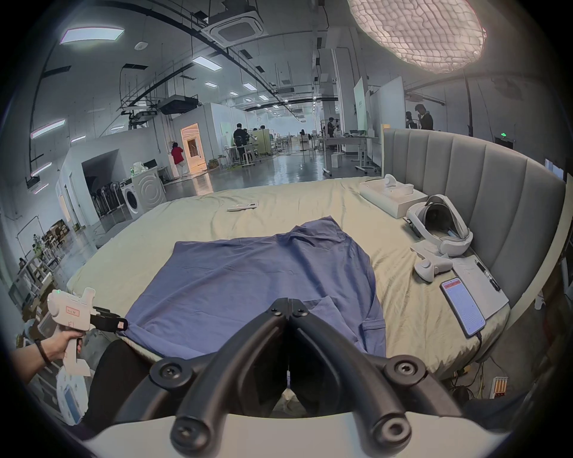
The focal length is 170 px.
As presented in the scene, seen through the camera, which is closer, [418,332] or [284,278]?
[418,332]

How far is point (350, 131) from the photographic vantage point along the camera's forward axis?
308.3 centimetres

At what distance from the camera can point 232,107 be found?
602.1 centimetres

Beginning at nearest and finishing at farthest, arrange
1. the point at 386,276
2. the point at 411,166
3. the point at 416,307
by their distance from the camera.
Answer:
the point at 416,307 → the point at 386,276 → the point at 411,166

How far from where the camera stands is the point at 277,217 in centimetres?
70.6

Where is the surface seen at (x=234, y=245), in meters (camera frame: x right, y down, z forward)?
(-0.175, 0.055, 0.552)

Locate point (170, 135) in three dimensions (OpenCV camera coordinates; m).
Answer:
(-5.215, -4.228, 5.742)

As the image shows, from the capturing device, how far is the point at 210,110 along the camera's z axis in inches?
216.95

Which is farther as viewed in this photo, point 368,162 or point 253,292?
point 368,162

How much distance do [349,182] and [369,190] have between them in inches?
12.68

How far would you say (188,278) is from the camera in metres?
0.435

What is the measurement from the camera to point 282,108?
19.558 feet

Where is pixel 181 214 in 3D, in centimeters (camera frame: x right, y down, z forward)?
(-66.1, -9.4, 93.2)

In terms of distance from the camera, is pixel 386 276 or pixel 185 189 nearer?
pixel 386 276

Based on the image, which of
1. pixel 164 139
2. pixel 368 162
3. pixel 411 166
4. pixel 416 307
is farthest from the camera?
pixel 164 139

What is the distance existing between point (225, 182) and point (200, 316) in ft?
13.399

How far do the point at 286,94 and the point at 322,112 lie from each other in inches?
70.30

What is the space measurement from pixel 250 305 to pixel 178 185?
6155 millimetres

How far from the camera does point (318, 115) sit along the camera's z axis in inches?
231.71

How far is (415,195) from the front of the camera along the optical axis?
0.594m

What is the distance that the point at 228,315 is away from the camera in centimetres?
32.4

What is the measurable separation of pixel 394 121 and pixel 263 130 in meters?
5.243

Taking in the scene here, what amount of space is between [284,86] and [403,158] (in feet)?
25.091
